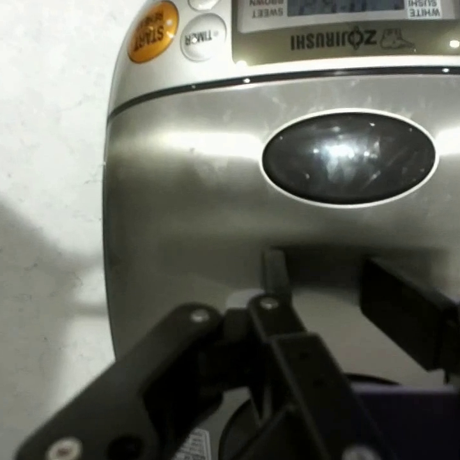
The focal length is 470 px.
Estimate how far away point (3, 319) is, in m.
0.446
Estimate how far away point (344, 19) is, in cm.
16.8
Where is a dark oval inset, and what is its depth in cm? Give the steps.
Position in the image: (344, 158)
Opposite edges: (262, 158), (434, 158)
Size in the image = 434 - 262 = 172 px
Physical size ≈ 5.8 cm
Depth = focal length · physical size / size in the image = 470 · 5.8 / 172 = 15.8 cm
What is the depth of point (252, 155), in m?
0.166
